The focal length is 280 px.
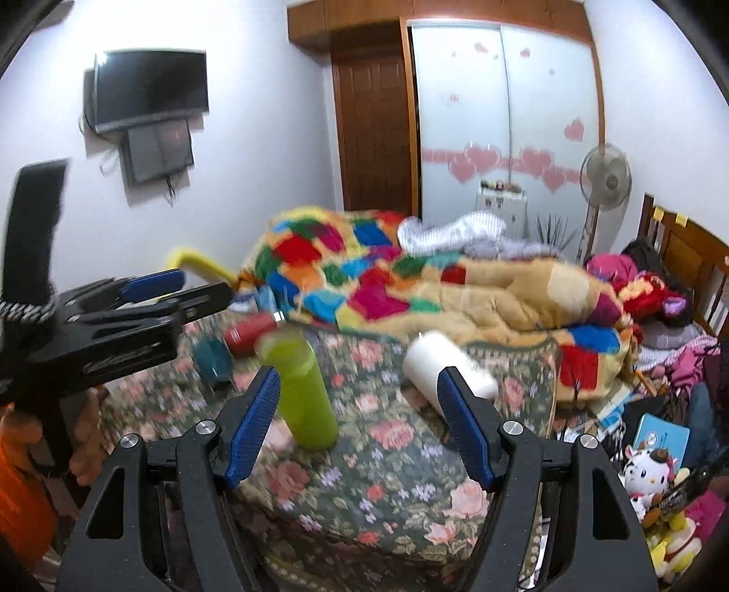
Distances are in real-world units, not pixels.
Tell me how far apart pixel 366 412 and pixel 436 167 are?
207.9cm

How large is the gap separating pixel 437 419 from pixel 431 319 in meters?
0.350

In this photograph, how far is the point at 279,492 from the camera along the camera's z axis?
298 mm

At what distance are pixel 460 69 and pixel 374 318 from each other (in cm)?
204.9

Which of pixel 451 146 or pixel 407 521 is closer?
pixel 407 521

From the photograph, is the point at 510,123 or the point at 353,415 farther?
the point at 510,123

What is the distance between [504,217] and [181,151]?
1.992 meters

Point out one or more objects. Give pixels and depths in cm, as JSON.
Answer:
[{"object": "white bottle", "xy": [434, 359], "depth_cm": 37.1}, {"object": "patchwork quilt", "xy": [410, 283], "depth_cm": 87.3}, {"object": "teal cup", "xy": [214, 360], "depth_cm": 44.2}, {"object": "red bottle", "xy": [251, 335], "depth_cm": 51.7}]

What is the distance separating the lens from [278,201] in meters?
2.140

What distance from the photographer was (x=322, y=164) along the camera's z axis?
8.828 ft

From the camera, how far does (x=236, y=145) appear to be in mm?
1570

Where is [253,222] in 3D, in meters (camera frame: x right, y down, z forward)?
(-0.747, -0.573, 1.903)

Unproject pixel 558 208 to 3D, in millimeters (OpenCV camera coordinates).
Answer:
(1572, -719, 1678)

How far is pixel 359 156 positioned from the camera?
2.734 m

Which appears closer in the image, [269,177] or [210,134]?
[210,134]

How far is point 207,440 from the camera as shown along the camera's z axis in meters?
0.068

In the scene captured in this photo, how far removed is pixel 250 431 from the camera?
7.9 cm

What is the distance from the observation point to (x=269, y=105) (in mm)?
1753
